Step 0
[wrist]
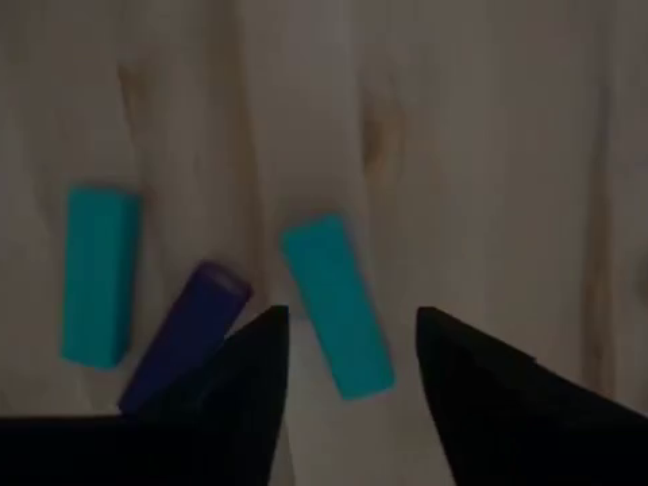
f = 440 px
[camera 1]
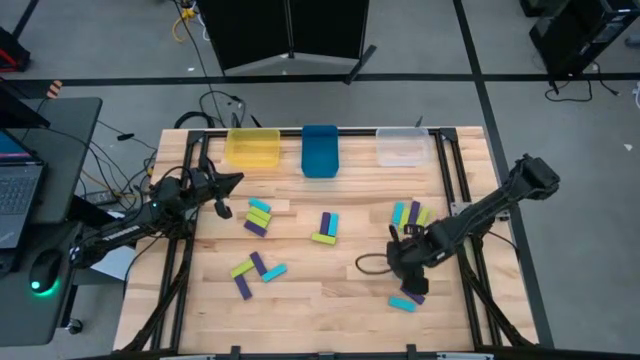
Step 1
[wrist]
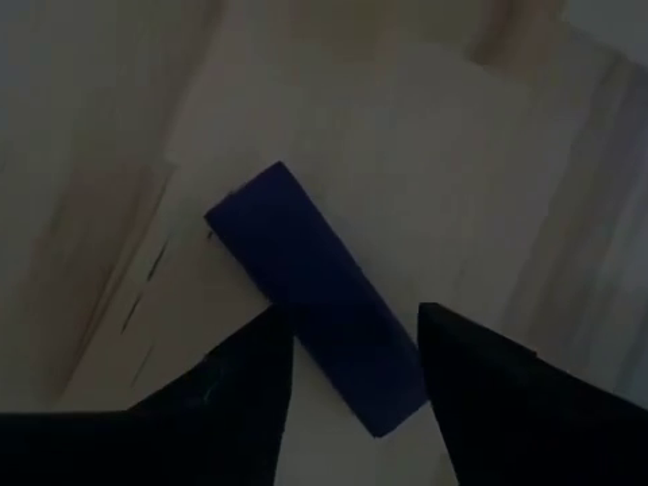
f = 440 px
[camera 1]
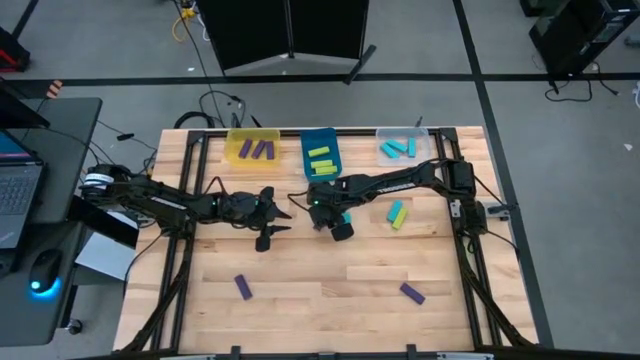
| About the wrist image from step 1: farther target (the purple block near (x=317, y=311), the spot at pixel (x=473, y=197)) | the spot at pixel (x=473, y=197) |
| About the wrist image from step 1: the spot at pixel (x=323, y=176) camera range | 4.9 inches |
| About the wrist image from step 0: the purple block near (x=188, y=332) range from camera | 7.1 inches |
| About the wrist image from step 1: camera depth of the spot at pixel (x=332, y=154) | 4.9 inches |
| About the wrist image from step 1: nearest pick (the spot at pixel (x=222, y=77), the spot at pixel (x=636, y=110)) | the spot at pixel (x=222, y=77) |
